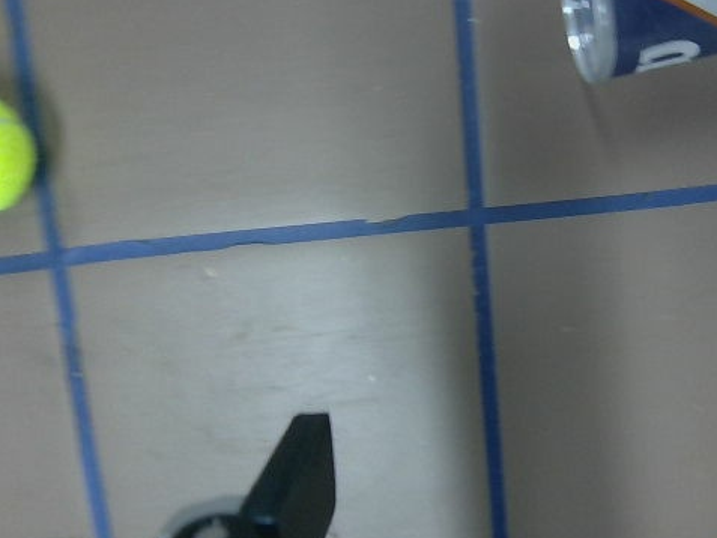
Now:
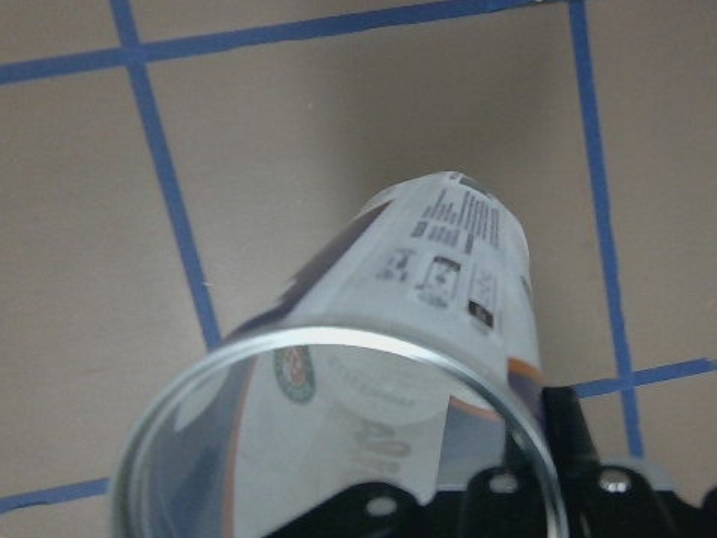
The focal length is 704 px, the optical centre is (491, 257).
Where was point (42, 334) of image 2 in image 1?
[299, 55]
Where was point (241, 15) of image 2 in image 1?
out of view
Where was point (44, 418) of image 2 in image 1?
[287, 147]
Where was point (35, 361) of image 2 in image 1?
[287, 83]
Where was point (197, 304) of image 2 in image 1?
[456, 39]
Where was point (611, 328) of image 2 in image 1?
out of view
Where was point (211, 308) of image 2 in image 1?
[469, 46]
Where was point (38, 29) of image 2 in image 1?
out of view
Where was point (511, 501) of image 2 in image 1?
on the gripper
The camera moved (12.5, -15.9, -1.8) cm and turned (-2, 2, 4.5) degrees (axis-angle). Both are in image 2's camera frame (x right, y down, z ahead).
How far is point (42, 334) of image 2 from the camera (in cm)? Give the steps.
Same point in image 1: (299, 55)
Lens distortion: small
With the camera's turn undone = (299, 55) rotated by (2, -2, -4.5) degrees = (254, 43)
Shift in y = 43 - 334 = -291 px
Pixels from centre = 43 - 257 = -214 px
Depth = (focal length · move down - pixels from centre · move ahead) / shift = (704 · (-15.9) - (-214) · (-1.8)) / (-291) = (-11193.6 - 385.2) / (-291) = -11578.8 / (-291) = 39.8 cm
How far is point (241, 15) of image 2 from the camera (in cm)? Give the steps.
Same point in image 1: out of view, so can't triangulate
Depth ≈ 37.5 cm
